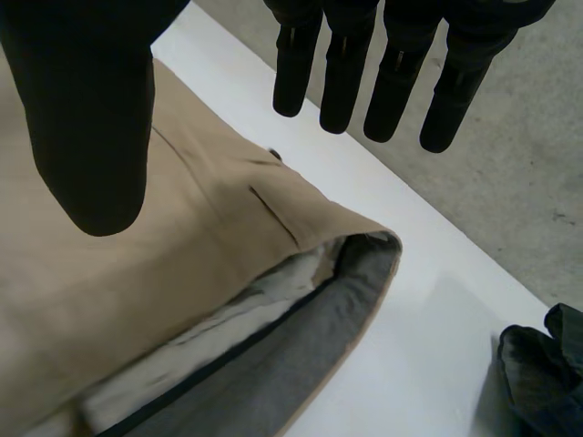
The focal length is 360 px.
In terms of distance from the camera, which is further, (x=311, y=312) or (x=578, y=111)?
(x=578, y=111)

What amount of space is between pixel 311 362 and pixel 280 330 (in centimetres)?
2.7

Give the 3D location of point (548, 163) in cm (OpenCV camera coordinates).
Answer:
(36.7, -7.4, 50.1)

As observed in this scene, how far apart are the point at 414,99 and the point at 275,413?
0.52 meters

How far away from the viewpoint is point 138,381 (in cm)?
15.9

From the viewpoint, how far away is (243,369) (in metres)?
0.19

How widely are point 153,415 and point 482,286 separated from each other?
1.412 feet

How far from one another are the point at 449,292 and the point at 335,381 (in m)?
0.23

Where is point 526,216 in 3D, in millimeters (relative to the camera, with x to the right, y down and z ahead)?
(356, 1, 533)

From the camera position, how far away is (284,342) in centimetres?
21.5

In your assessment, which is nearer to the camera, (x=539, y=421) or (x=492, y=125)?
(x=539, y=421)

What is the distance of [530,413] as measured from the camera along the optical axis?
0.27 metres

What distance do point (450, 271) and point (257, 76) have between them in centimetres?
43.0

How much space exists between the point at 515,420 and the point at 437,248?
214 mm

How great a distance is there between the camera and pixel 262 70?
64.2 cm

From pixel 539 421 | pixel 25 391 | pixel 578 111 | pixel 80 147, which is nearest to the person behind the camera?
pixel 80 147

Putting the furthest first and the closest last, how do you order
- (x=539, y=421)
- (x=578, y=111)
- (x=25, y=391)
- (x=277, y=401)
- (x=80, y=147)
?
(x=578, y=111) → (x=539, y=421) → (x=277, y=401) → (x=25, y=391) → (x=80, y=147)

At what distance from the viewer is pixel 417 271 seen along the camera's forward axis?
383mm

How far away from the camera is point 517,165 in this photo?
0.52 metres

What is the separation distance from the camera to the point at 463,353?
12.52 inches

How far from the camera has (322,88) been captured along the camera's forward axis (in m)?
0.65

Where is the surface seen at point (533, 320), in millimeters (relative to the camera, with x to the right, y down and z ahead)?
(328, 140, 475)

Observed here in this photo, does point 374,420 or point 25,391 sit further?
point 374,420
